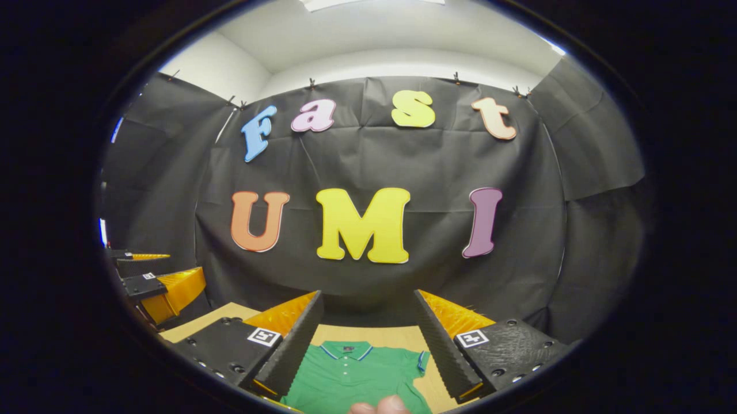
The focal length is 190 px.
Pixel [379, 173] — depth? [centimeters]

It's 69.3 centimeters away.

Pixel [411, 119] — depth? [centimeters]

It's 73.5 centimeters away.

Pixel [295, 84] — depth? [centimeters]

It's 98.5 centimeters away.

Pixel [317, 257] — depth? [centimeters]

It's 67.8 centimeters away.

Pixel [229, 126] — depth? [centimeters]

It's 84.6 centimeters away.

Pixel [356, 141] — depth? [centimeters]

It's 73.2 centimeters away.

